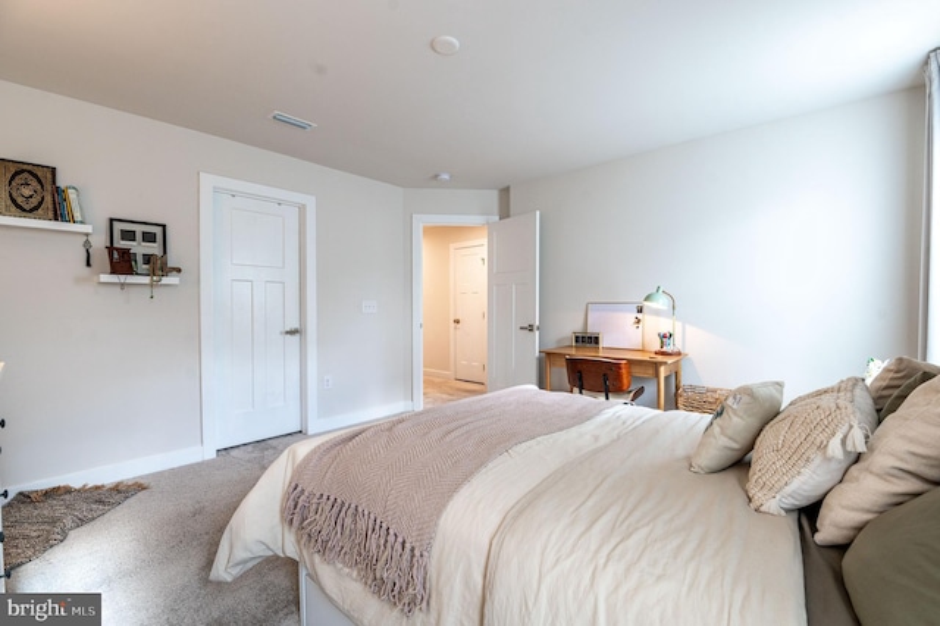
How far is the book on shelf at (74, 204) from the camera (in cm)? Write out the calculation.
Edge pixels: (70, 185), (77, 223)
Actual size ≈ 23.5 cm
Size in pixels = sqrt((77 - 70)^2 + (223 - 185)^2) = 39 px
Focal length ≈ 420 px
Depth = focal length * actual size / size in pixels = 420 * 23.5 / 39 = 253.1 cm
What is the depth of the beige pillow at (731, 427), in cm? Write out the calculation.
Edge pixels: (770, 381), (700, 473)
Actual size ≈ 31.5 cm
Size in pixels = sqrt((770 - 700)^2 + (473 - 381)^2) = 116 px
Depth = focal length * actual size / size in pixels = 420 * 31.5 / 116 = 114.1 cm
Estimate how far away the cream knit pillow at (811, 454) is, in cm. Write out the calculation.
Edge pixels: (867, 388), (749, 506)
Actual size ≈ 35.4 cm
Size in pixels = sqrt((867 - 749)^2 + (506 - 388)^2) = 167 px
Depth = focal length * actual size / size in pixels = 420 * 35.4 / 167 = 89.0 cm
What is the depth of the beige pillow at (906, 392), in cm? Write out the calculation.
Edge pixels: (878, 418), (932, 372)
Actual size ≈ 18.0 cm
Size in pixels = sqrt((932 - 878)^2 + (418 - 372)^2) = 71 px
Depth = focal length * actual size / size in pixels = 420 * 18.0 / 71 = 106.5 cm
